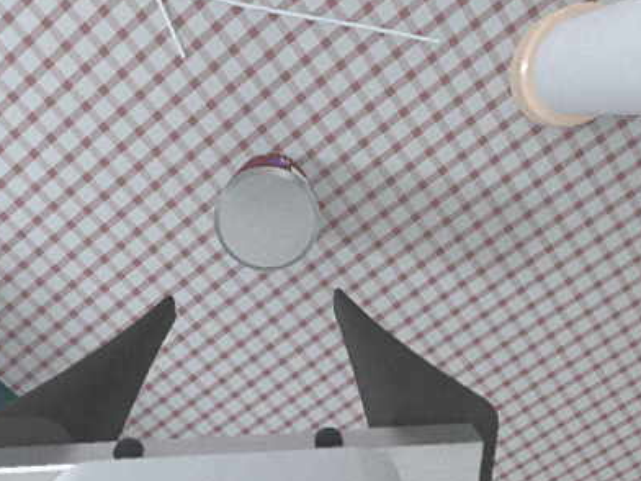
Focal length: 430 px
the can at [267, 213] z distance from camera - 0.257 m
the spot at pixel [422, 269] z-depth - 0.409 m
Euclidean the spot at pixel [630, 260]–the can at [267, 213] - 0.367 m
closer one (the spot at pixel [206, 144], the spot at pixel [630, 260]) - the spot at pixel [206, 144]
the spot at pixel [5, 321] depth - 0.384 m
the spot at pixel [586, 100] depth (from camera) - 0.311 m
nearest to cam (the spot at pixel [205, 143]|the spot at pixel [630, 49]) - the spot at pixel [630, 49]
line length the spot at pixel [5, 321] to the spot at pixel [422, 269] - 0.399 m
